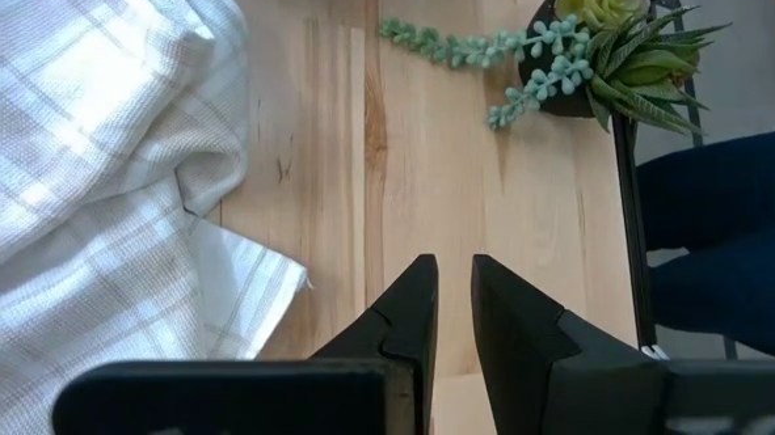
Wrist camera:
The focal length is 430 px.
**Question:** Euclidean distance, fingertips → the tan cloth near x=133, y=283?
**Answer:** 169 mm

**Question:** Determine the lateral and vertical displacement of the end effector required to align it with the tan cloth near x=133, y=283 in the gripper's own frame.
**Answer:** 145 mm to the left and 47 mm down

